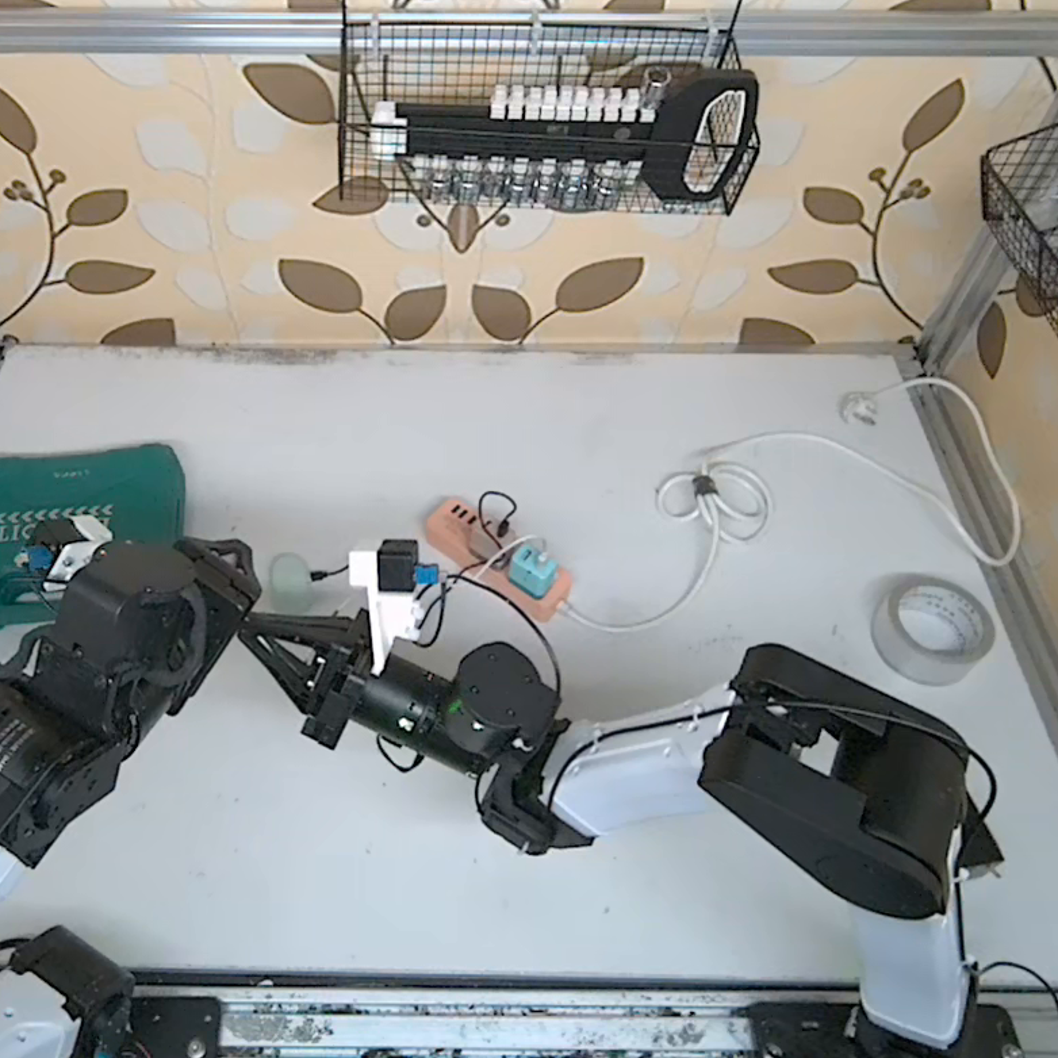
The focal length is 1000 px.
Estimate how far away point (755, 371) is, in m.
1.215
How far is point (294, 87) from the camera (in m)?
0.989
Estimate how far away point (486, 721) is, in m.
0.637
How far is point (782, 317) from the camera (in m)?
1.224
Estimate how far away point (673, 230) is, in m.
1.131
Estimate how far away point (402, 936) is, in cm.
82.8
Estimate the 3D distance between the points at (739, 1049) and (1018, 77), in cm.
92.4
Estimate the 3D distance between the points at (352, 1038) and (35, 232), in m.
0.878
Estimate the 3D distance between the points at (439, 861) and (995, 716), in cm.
53.7
